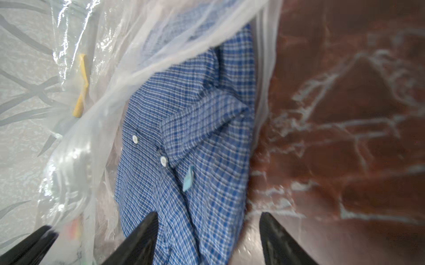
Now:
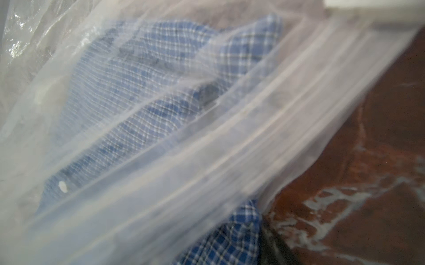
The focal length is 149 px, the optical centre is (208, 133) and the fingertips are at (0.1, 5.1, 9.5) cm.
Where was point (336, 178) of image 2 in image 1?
[312, 72]
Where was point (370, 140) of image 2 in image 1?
[333, 35]
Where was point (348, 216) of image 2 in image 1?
[323, 96]
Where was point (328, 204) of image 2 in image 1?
[308, 92]
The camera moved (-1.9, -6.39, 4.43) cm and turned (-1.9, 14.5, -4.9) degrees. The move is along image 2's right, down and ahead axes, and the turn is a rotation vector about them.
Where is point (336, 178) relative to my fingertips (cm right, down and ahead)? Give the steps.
Match in image 1: (312, 72)
Lens distortion: small, but non-square pixels can throw off triangulation
Estimated depth ~ 8.1 cm
Right of the camera ~ 7.0 cm
Down from the camera ~ 2.3 cm
Offset = (right, down, depth) - fingertips = (7.0, 2.3, 8.1) - (0.1, 5.1, 9.5) = (6.9, -2.8, -1.4) cm
Between the fingers? no
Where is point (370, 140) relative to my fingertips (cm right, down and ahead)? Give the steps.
Match in image 1: (333, 35)
Lens distortion: small, but non-square pixels can throw off triangulation
Estimated depth ~ 7.6 cm
Right of the camera = (x - centre x) * depth / focal length = (370 - 208) * 7.6 / 149 = 8.3 cm
Down from the camera = (y - centre y) * depth / focal length = (140 - 133) * 7.6 / 149 = 0.4 cm
Offset = (right, down, depth) - fingertips = (8.3, 0.4, 7.6) - (0.1, 5.1, 9.5) = (8.2, -4.7, -1.9) cm
Between the fingers? no
